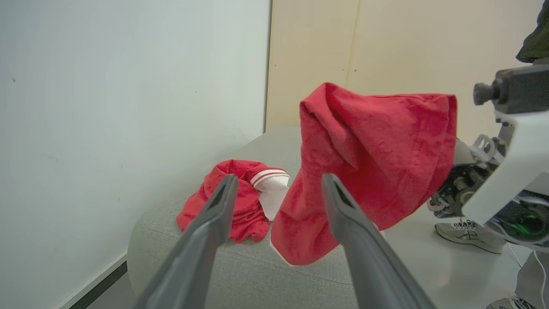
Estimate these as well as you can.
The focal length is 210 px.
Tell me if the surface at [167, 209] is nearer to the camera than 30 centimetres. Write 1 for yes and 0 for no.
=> 0
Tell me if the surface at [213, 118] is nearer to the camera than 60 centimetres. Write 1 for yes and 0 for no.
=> 0
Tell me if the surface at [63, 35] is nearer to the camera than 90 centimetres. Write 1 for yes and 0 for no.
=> 1
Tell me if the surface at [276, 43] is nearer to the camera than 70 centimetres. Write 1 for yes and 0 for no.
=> 0
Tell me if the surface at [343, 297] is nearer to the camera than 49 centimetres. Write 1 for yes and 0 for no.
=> 1
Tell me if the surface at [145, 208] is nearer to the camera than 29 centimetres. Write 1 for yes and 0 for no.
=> 0
